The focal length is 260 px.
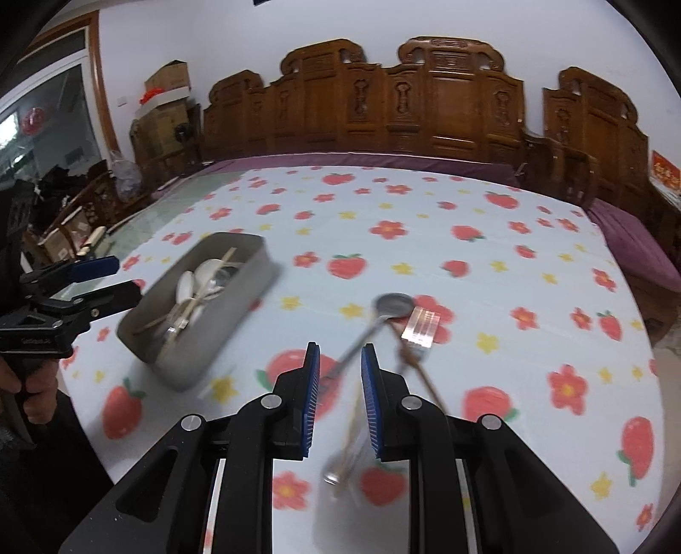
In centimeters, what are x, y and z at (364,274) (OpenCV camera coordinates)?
(3.2, -1.7, 32.6)

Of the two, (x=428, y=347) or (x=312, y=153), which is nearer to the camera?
(x=428, y=347)

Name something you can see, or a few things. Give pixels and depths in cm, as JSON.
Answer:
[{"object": "spoon", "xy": [394, 305], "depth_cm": 27.3}, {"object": "tray", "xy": [230, 315], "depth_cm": 26.9}]

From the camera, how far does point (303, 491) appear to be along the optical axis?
0.152 m

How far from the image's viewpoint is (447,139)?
1.008m

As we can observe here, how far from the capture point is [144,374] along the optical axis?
239mm

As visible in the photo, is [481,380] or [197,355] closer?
[481,380]

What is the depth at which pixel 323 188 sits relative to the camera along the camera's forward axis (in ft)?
1.849

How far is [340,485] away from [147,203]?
206.3cm

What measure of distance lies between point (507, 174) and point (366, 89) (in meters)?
0.799

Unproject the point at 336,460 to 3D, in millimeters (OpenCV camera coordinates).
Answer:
(-2, 132, 170)

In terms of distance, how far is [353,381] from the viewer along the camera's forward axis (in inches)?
8.75

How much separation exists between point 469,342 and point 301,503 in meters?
0.209

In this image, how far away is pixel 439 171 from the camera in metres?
0.903

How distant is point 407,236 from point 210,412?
344 millimetres

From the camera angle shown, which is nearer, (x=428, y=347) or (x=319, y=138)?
(x=428, y=347)

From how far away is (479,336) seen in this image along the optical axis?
23.6 cm

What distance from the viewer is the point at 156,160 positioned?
1.360 m
